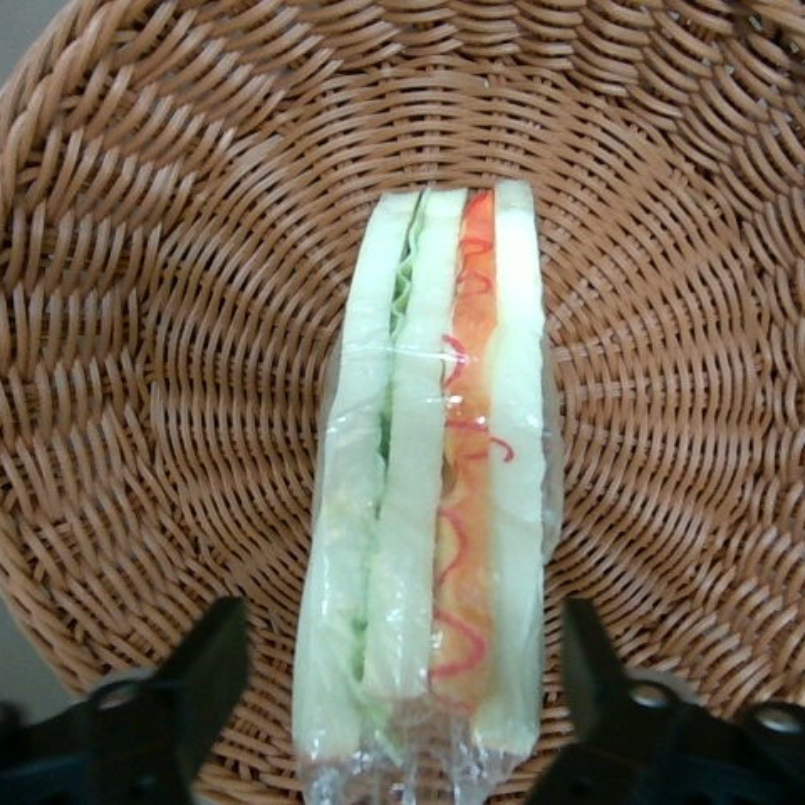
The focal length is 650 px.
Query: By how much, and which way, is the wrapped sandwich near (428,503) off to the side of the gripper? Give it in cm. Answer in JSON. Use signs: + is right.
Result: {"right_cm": 0.6}
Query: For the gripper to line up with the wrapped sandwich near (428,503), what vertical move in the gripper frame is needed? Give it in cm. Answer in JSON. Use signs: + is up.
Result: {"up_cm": 3.7}
